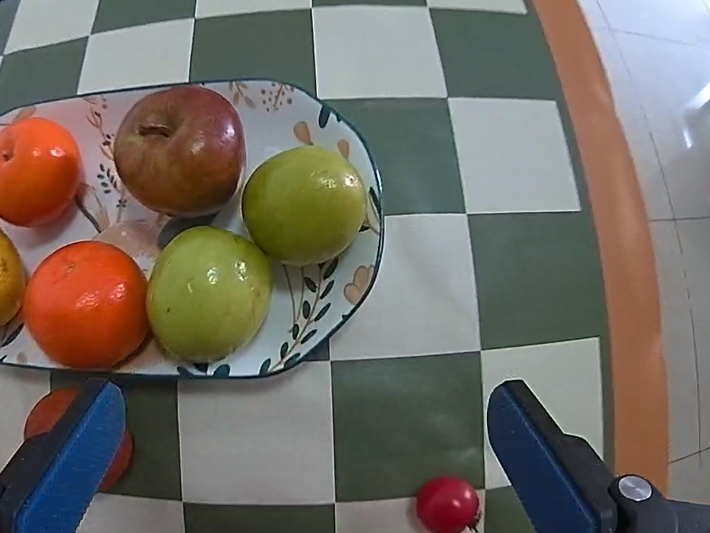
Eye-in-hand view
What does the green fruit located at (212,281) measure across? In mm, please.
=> about 52 mm
